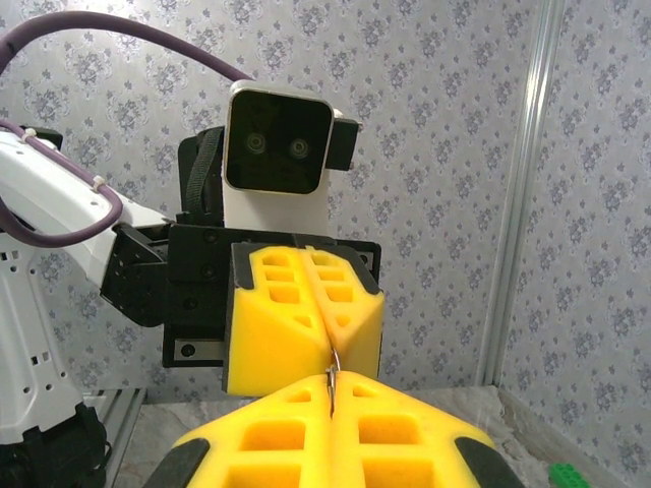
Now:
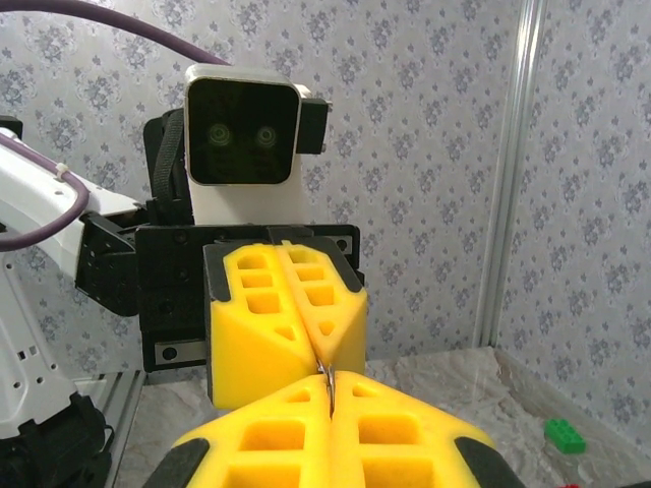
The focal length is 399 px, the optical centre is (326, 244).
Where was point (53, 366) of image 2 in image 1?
[63, 374]
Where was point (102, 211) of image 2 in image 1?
[133, 224]
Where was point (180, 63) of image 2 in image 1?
[206, 91]
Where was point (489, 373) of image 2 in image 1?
[493, 413]
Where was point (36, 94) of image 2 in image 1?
[68, 112]
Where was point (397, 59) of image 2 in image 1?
[411, 99]
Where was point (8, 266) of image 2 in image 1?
[32, 272]
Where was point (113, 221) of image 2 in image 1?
[143, 233]
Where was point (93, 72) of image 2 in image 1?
[123, 96]
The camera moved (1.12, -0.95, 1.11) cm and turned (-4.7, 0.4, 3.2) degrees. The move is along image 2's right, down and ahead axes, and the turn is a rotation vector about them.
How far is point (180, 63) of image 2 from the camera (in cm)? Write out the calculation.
Match in image 1: (206, 91)
Lens distortion: small
Without the rotation = (206, 91) rotated by (4.7, -0.4, -3.2) degrees = (189, 59)
Parallax in x = 189 - 180 = 9 px, too small to triangulate
Depth by eye: about 63.3 cm
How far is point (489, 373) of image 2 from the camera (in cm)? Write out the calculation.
Match in image 1: (493, 413)
Lens distortion: small
Without the rotation = (493, 413) rotated by (4.7, -0.4, -3.2) degrees = (493, 366)
Parallax in y = 366 - 373 = -7 px, too small to triangulate
Depth by eye: about 76.1 cm
